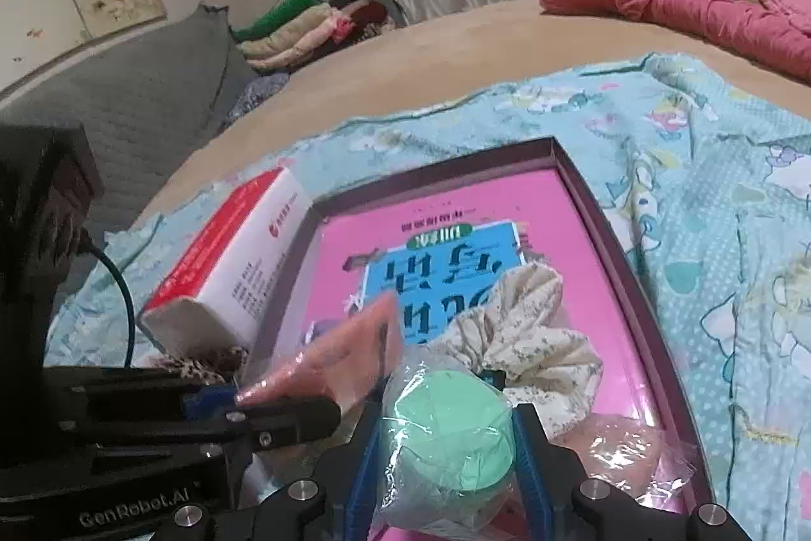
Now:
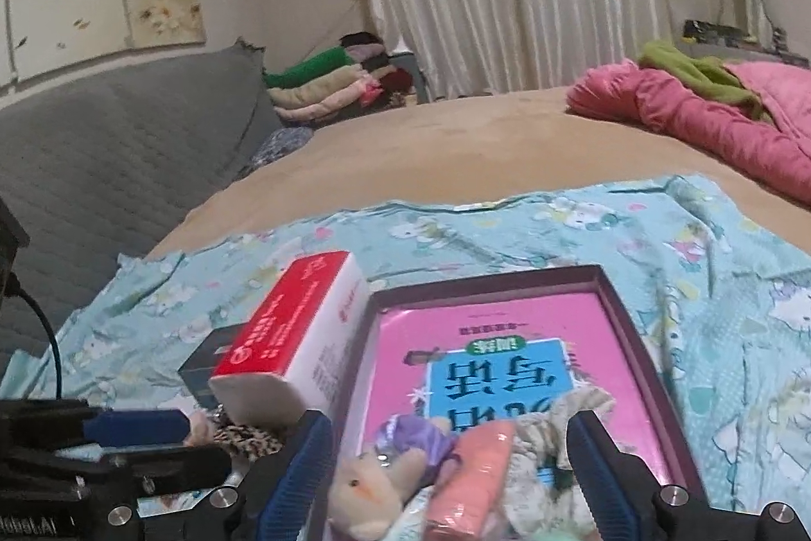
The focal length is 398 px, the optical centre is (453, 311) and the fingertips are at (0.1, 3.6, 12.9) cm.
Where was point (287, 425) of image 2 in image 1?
[216, 351]
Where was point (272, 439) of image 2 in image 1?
[202, 368]
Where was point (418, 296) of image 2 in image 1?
[359, 199]
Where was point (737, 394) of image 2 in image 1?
[731, 270]
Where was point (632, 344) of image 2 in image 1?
[593, 216]
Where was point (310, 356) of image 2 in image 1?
[230, 274]
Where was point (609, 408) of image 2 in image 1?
[555, 288]
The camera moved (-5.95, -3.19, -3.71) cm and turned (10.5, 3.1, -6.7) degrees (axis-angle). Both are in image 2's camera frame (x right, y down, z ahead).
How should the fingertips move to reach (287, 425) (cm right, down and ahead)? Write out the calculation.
Same point in image 1: (216, 351)
Lens distortion: too large to triangulate
Depth ≈ 25.3 cm
Right of the camera ≈ -11.6 cm
Down from the camera ≈ 8.0 cm
Offset = (right, down, depth) − fingertips = (-11.6, 8.0, 25.3) − (0.1, 3.6, 12.9) = (-11.7, 4.4, 12.4) cm
Would the fingertips close on that exact spot? no
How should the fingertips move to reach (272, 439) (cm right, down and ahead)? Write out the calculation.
Same point in image 1: (202, 368)
Lens distortion: too large to triangulate
Depth ≈ 23.5 cm
Right of the camera ≈ -12.0 cm
Down from the camera ≈ 8.5 cm
Offset = (right, down, depth) − fingertips = (-12.0, 8.5, 23.5) − (0.1, 3.6, 12.9) = (-12.1, 4.9, 10.6) cm
Would the fingertips close on that exact spot? no
